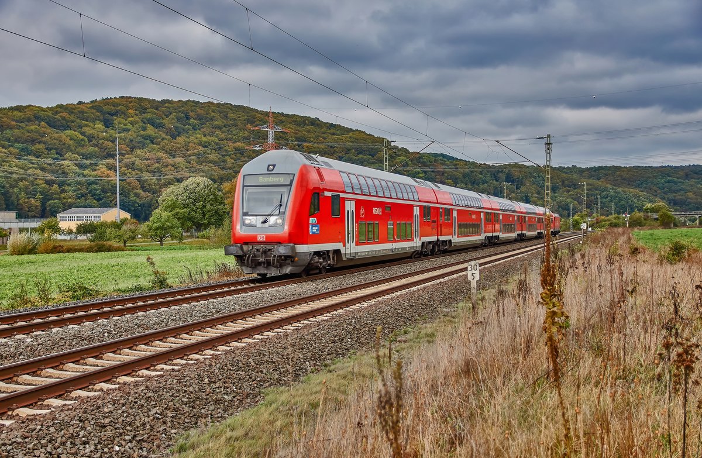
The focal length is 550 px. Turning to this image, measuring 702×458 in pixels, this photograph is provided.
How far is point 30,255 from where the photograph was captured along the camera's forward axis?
3984cm

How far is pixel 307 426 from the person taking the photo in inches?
213

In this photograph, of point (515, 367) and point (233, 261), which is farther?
point (233, 261)

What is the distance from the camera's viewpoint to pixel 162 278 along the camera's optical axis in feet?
63.5

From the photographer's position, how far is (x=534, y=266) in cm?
2284

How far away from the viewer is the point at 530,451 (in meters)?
3.79

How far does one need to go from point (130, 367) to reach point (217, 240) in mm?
39810

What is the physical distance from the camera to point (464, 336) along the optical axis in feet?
25.2

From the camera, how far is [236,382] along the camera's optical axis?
7.21 meters

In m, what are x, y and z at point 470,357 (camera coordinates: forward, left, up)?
(6.68, -1.44, -1.55)

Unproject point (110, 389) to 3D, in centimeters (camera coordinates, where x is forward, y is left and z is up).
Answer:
(670, 291, -194)

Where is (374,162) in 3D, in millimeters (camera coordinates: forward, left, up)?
(76438, -3272, 9130)

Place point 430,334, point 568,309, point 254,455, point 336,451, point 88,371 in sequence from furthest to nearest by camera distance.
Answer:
point 430,334 > point 568,309 > point 88,371 > point 254,455 > point 336,451

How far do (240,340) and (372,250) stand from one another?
46.1ft

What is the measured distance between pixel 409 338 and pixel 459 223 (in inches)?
1079

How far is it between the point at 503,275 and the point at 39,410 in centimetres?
1759

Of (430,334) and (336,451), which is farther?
(430,334)

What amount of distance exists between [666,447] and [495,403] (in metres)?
1.37

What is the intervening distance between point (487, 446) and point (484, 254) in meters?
29.7

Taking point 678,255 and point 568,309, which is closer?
point 568,309

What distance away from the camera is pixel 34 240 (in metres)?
40.9

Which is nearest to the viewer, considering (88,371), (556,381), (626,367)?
(556,381)

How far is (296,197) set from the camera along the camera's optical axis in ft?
58.9
